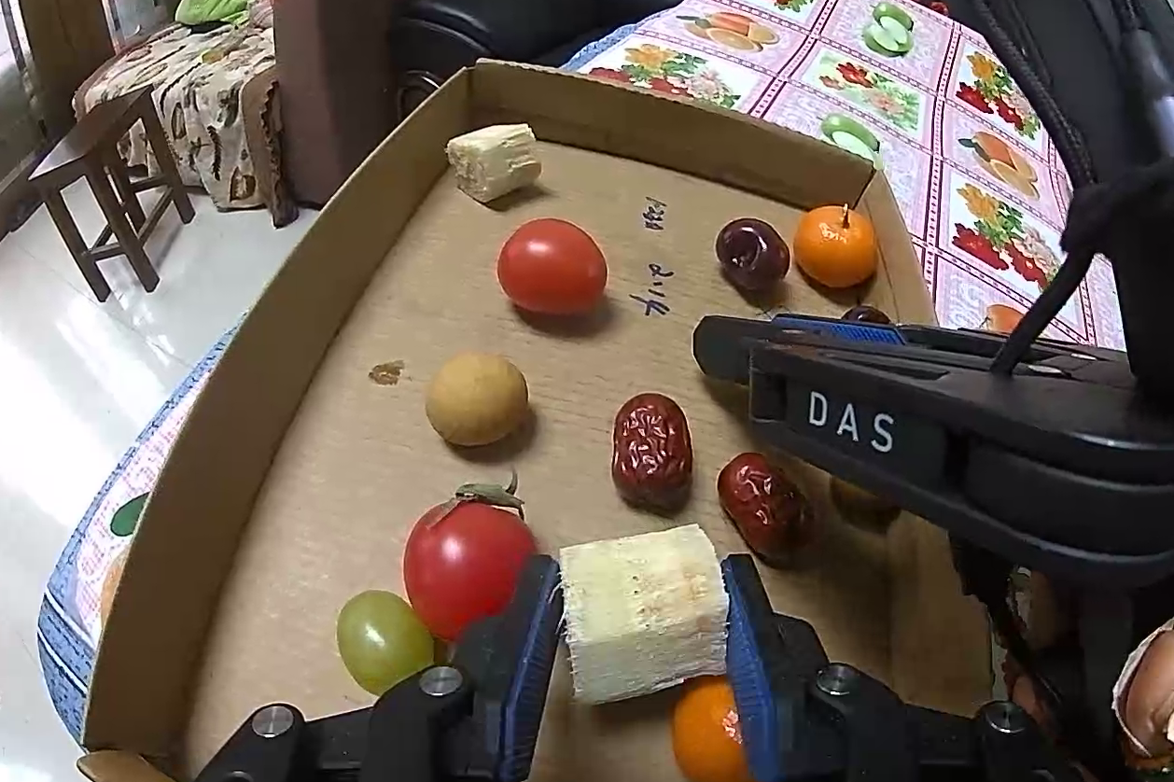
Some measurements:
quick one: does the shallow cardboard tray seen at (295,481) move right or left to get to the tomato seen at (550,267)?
right

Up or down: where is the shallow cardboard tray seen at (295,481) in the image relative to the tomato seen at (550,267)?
down

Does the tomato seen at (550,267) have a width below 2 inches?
yes

